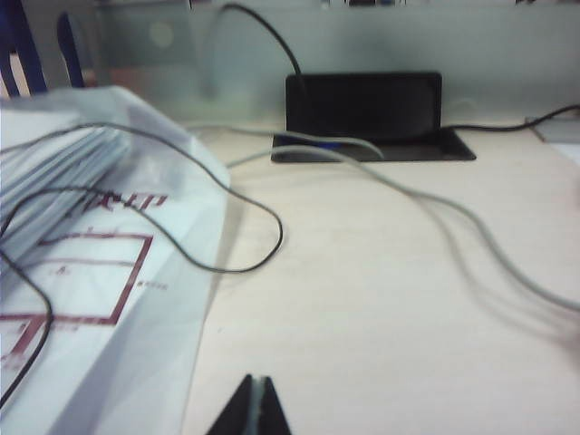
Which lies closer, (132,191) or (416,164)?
(132,191)

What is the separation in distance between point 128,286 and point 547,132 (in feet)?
1.91

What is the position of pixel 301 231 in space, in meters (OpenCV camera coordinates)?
(0.003, 0.012, 0.395)

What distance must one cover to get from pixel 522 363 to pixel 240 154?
404mm

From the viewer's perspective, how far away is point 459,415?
23.6 centimetres

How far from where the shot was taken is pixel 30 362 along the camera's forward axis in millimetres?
237

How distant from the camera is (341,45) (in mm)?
592

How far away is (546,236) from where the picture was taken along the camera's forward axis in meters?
0.38

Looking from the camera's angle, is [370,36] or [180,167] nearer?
[180,167]

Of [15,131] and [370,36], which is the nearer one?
[15,131]

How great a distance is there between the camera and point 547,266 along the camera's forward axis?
0.34 metres

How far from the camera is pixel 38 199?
0.33m

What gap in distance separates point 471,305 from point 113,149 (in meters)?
0.36

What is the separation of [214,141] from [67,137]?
23.0 centimetres

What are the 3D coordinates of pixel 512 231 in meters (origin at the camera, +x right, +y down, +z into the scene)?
(0.202, 0.012, 0.389)

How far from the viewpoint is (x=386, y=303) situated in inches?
12.31

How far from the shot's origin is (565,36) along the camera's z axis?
1.904ft

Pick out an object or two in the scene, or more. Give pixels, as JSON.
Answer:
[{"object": "thin black wire", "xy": [227, 271]}]
